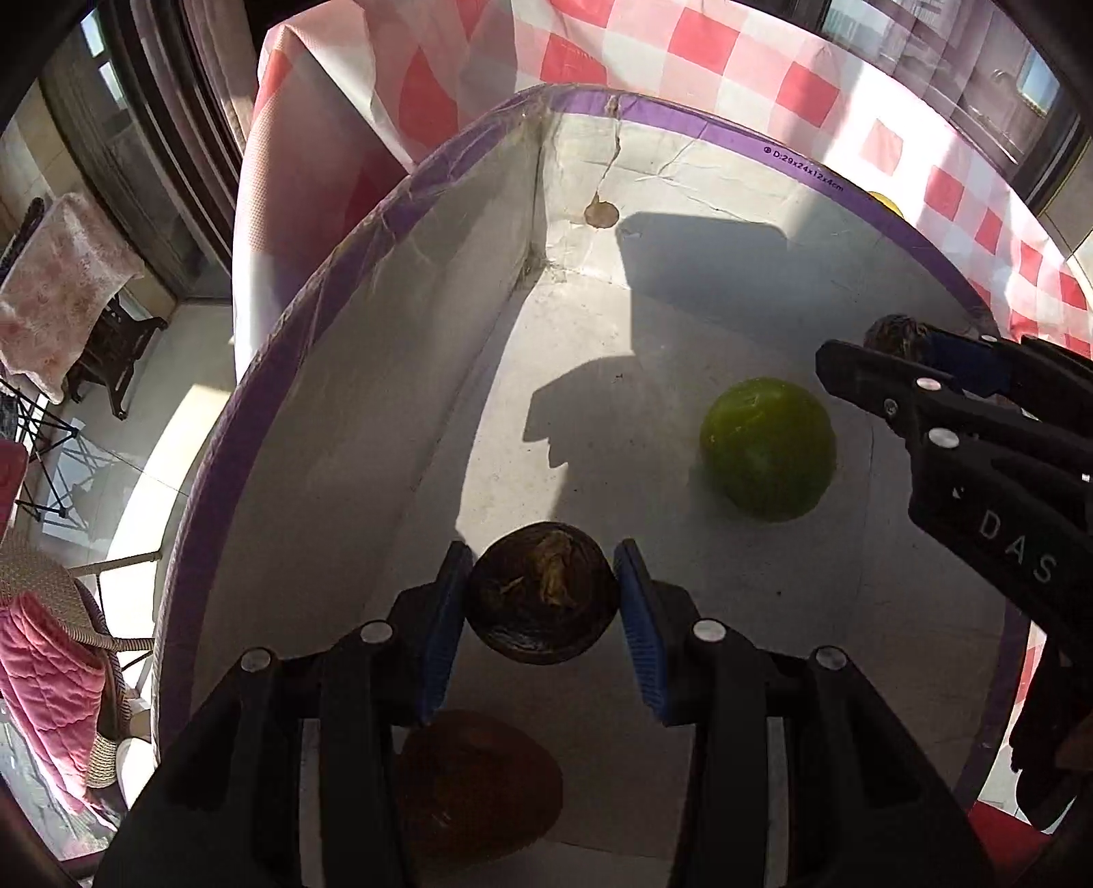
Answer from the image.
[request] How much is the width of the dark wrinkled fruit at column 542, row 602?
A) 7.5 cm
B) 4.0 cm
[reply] B
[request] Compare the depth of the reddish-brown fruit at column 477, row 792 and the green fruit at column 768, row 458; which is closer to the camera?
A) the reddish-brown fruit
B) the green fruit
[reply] A
